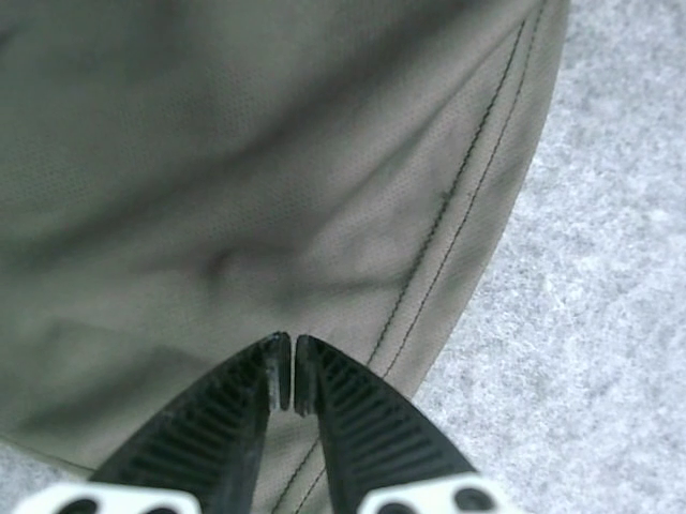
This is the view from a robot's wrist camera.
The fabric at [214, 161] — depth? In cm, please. From the lens, the fabric at [214, 161] is about 14.3 cm away.
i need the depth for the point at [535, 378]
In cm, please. The depth of the point at [535, 378] is 15.5 cm.
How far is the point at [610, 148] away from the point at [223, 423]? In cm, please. Straight-line distance, the point at [610, 148] to the point at [223, 423]: 13.1 cm.
